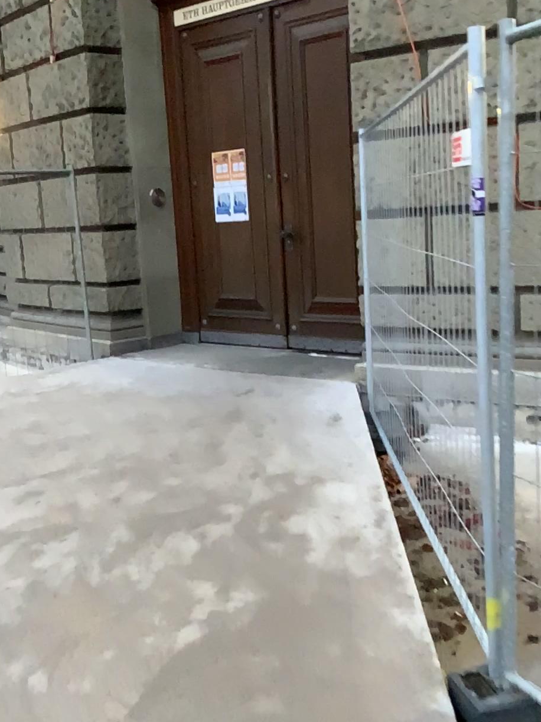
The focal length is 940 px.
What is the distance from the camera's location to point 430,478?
3.73 metres

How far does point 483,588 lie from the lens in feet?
9.15

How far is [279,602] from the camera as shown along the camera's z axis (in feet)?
11.1

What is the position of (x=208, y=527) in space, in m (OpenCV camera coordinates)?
(-0.27, 0.72, 4.09)

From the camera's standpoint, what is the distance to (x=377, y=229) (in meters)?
3.84

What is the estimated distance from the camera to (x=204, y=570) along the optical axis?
3657mm

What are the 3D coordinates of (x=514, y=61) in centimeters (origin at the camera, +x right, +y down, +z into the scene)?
(64, -78, 244)

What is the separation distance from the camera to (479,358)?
2611 mm

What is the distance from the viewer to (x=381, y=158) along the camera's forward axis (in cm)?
363

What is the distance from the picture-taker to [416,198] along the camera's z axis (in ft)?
11.2

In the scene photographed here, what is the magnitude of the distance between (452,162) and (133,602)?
190cm

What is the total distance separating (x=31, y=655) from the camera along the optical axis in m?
3.10

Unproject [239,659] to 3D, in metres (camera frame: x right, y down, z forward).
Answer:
(-0.10, 0.94, 2.98)
